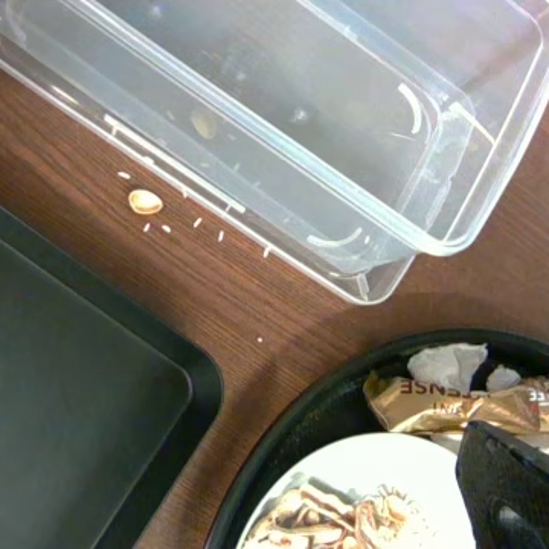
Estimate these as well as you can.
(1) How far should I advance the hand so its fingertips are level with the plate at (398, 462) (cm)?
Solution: 13.7 centimetres
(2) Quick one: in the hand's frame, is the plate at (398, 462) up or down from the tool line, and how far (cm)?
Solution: 15.0 centimetres down
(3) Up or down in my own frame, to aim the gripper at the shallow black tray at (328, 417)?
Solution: down
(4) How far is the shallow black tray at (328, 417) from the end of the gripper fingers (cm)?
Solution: 22.0 centimetres
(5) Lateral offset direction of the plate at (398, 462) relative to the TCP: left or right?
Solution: right
